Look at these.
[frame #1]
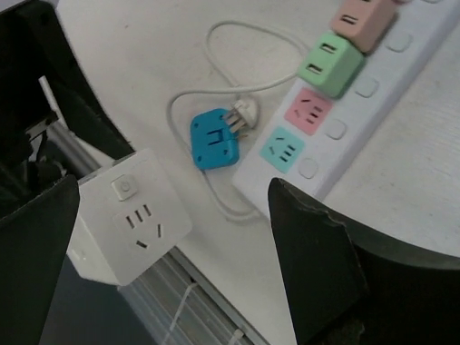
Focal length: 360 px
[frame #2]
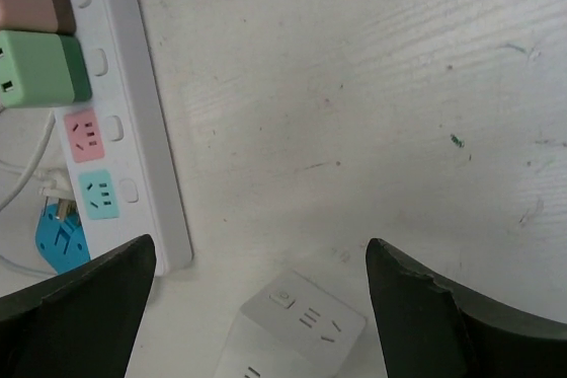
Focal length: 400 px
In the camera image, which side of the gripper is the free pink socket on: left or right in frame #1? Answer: Right.
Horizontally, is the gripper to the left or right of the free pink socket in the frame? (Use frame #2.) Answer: Right.
